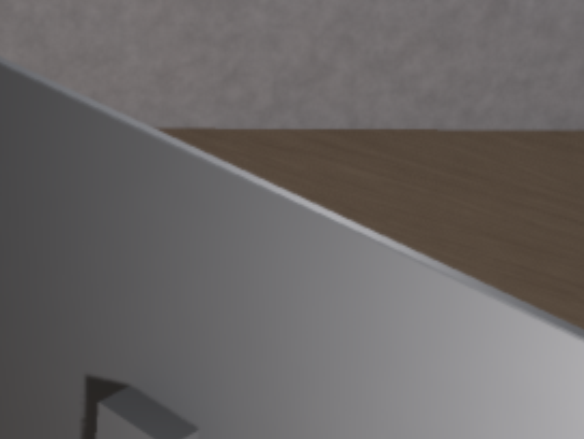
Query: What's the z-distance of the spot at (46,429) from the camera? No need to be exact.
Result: around 31 in
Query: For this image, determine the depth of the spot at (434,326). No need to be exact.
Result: around 22 in
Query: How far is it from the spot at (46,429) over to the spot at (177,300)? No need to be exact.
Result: around 7 in
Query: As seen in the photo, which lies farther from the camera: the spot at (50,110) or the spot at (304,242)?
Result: the spot at (50,110)
